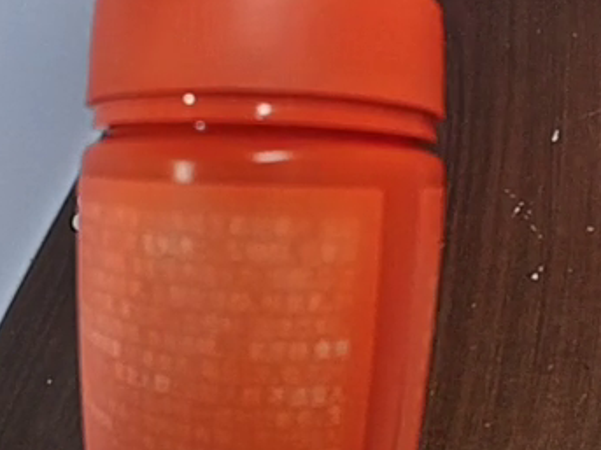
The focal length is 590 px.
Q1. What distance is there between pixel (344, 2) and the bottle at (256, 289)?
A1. Best guess: 3.3 centimetres.

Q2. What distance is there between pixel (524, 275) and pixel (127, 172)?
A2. Best guess: 30.7 centimetres.

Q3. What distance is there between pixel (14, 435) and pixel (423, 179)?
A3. Best guess: 51.3 centimetres.

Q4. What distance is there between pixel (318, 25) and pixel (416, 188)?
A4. Best guess: 2.2 centimetres.

